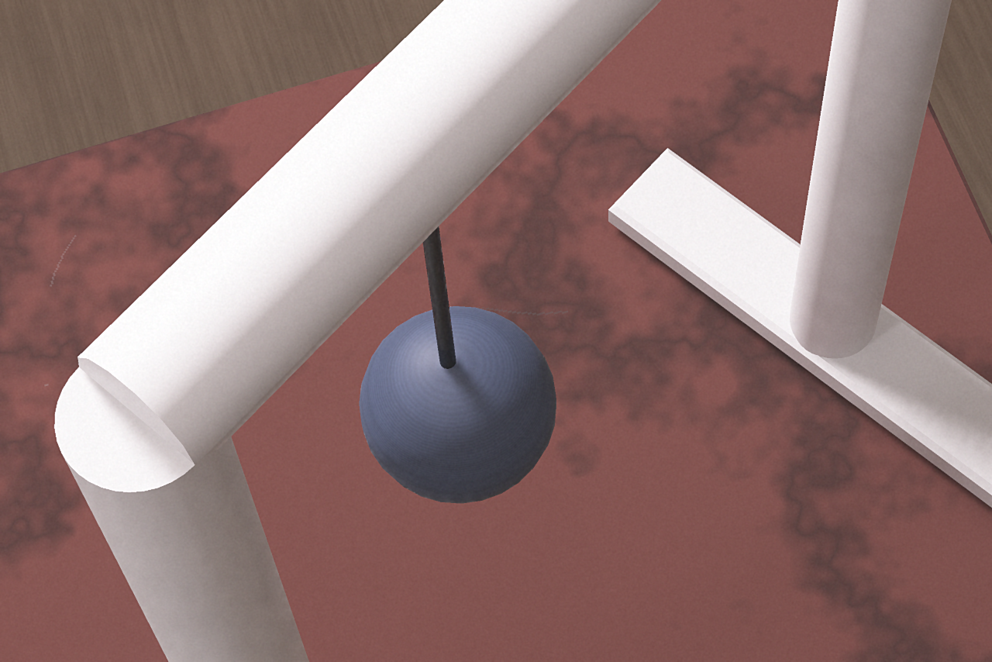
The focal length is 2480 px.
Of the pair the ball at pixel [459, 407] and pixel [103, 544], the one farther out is pixel [103, 544].
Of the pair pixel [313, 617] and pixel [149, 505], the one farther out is pixel [313, 617].
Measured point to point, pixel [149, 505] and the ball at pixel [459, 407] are 12cm apart.
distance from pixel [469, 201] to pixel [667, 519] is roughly 13cm
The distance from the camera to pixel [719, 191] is 80cm.
